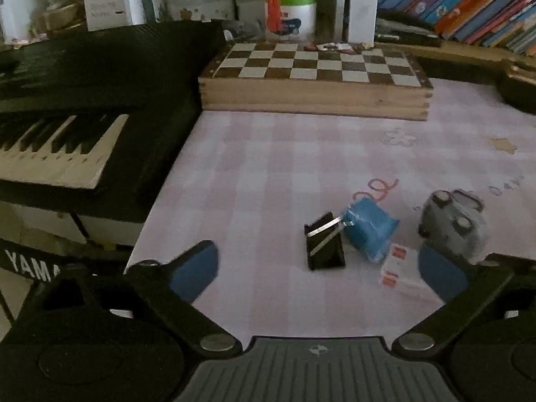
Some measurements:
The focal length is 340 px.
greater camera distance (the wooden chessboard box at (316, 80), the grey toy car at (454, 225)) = wooden chessboard box
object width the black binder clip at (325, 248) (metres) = 0.028
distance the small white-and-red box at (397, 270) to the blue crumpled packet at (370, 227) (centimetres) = 3.9
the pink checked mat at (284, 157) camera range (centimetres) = 34.3
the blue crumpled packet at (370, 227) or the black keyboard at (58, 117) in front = blue crumpled packet
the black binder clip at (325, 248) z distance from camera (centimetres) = 24.7
